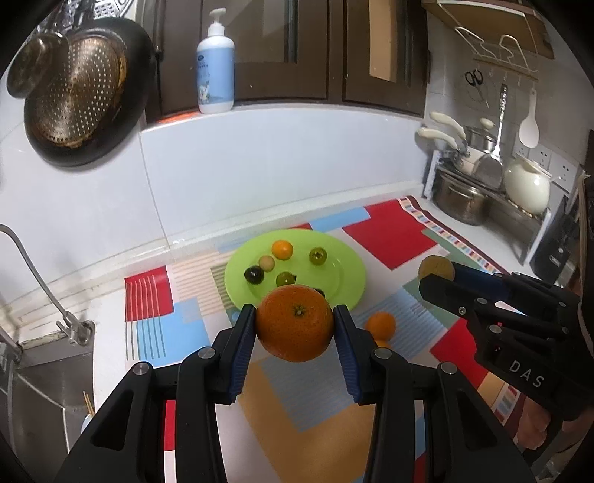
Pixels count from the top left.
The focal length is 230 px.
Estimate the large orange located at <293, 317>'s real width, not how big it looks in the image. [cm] Around 3.7 centimetres.
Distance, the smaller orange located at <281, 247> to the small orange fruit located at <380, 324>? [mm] Around 196 millimetres.
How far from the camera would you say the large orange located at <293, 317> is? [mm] Around 98 millimetres.
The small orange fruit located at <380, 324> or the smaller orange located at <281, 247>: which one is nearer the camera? The small orange fruit.
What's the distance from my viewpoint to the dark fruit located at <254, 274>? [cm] Around 32.3 centimetres.
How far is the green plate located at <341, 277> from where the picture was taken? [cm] Around 34.1 centimetres.
